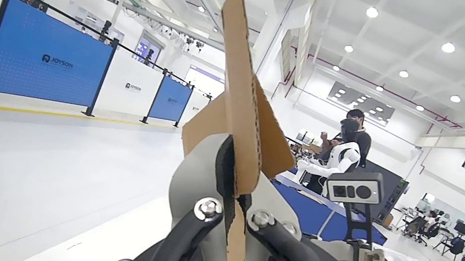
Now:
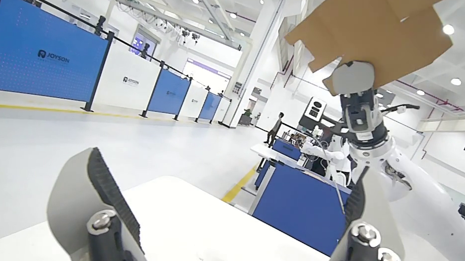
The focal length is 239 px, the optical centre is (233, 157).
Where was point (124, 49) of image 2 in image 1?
[127, 55]
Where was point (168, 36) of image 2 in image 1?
[172, 42]
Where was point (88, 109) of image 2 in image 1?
[89, 114]
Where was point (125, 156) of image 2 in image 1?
[123, 163]
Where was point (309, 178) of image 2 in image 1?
[305, 198]
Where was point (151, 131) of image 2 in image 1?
[151, 137]
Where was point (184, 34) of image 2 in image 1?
[188, 42]
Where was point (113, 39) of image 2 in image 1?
[118, 46]
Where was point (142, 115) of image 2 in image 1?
[143, 121]
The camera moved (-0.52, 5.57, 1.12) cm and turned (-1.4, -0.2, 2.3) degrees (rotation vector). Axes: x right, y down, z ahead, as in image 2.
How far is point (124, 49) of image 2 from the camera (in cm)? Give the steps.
Same point in image 1: (127, 55)
Lens distortion: small
With the camera's turn undone = (127, 55) rotated by (1.4, 0.2, -2.3) degrees = (123, 53)
Shift in y = 53 − 49 = 4 px, too small to triangulate
Estimated depth ≈ 339.9 cm
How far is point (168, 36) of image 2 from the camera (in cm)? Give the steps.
Same point in image 1: (172, 42)
Lens distortion: small
With the camera's turn undone = (172, 42) rotated by (1.4, 0.2, -2.3) degrees = (167, 37)
Shift in x = 167 − 168 = -1 px, too small to triangulate
Estimated depth ≈ 669.5 cm
